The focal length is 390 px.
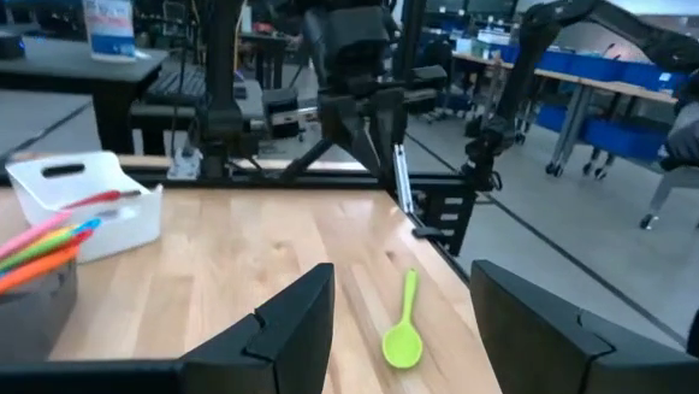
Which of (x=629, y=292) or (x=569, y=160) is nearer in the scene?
(x=629, y=292)

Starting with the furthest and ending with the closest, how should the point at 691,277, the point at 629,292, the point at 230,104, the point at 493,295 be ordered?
the point at 691,277
the point at 629,292
the point at 230,104
the point at 493,295

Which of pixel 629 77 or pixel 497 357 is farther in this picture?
pixel 629 77

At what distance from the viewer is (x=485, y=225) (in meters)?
2.788

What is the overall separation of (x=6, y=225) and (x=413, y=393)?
0.595 metres

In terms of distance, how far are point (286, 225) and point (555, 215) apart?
117.81 inches

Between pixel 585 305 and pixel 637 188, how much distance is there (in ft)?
8.947

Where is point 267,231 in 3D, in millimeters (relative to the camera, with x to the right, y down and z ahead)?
(-131, 56, 632)

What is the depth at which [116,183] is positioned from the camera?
633 mm

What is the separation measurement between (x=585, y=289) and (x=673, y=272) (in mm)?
791

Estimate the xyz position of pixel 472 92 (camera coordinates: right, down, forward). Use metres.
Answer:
(1.728, -1.470, 5.438)

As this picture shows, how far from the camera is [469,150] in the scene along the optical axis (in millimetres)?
924

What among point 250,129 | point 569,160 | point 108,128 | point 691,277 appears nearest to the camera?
point 250,129

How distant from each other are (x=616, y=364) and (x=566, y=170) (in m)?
4.856

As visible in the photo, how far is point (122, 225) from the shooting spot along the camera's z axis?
52.1 centimetres

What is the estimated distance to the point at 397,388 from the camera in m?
0.374

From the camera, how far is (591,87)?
3.697 m

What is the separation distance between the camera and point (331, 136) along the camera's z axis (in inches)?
15.12

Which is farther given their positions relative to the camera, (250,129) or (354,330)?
(250,129)

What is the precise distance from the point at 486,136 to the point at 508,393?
2.804 feet

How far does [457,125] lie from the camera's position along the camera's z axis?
17.821ft

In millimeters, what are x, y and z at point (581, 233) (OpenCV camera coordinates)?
(1728, 268, 2812)

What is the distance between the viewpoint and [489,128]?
860 mm
